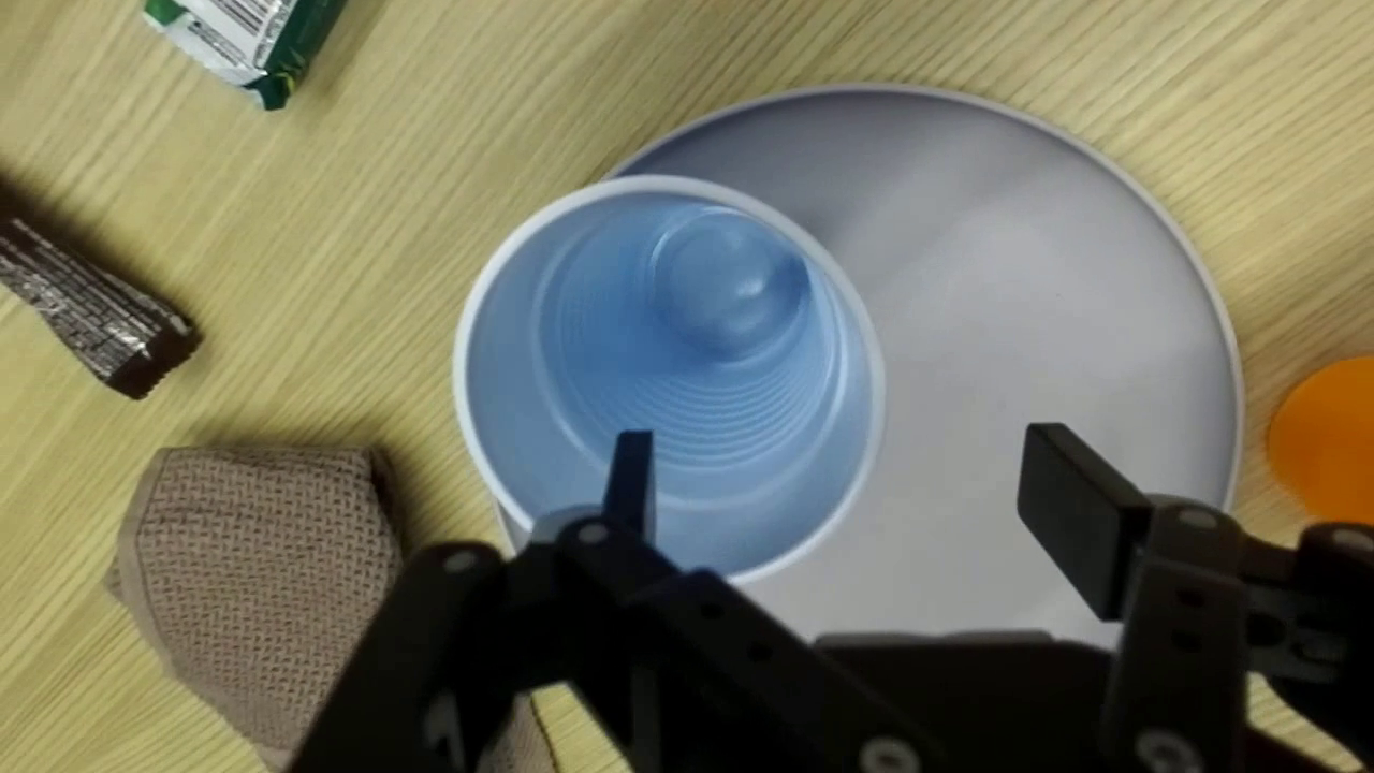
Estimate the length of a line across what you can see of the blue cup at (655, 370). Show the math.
Real size ~ 9.1 cm
Edge pixels: (456, 337), (885, 410)
Apparent size = sqrt((885 - 456)**2 + (410 - 337)**2) = 435 px
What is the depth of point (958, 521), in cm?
29.8
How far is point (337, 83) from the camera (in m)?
0.269
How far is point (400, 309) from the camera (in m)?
0.297
